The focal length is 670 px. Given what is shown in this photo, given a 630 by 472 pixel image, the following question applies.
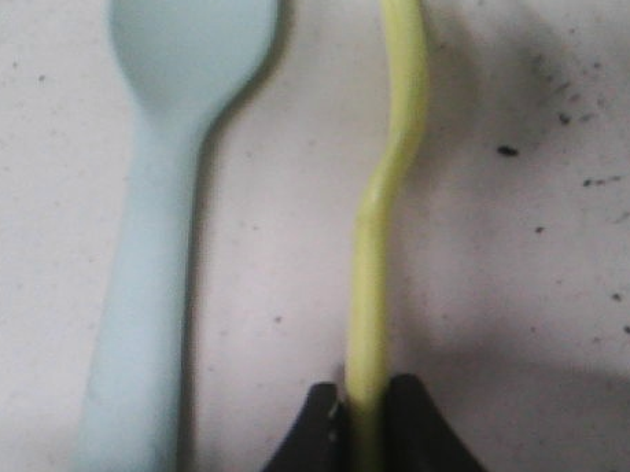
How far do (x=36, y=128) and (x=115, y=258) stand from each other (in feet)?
0.10

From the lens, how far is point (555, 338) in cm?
12.8

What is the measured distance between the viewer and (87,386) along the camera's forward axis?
0.13 m

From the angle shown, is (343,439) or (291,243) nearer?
(343,439)

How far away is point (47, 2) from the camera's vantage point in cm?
13.7

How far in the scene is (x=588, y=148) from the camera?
5.14 inches

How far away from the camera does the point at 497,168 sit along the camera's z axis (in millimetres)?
132

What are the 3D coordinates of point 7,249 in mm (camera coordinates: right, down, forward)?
(-59, 3, 136)

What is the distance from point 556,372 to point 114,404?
84 millimetres

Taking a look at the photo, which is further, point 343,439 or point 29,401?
point 29,401

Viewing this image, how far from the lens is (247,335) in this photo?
132 millimetres

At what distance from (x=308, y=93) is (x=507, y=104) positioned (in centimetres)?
4.0

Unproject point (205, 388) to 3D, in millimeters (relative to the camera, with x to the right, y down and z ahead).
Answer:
(-21, 29, 131)

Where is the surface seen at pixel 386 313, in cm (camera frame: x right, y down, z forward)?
(1.3, 1.4, 12.0)

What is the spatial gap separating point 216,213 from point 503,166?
57 mm

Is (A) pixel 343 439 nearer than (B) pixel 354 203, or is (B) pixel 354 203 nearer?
(A) pixel 343 439

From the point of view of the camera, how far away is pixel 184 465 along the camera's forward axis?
130 millimetres

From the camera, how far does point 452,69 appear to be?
0.13 metres

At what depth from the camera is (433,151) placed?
5.23 inches

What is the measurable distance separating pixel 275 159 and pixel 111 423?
59mm
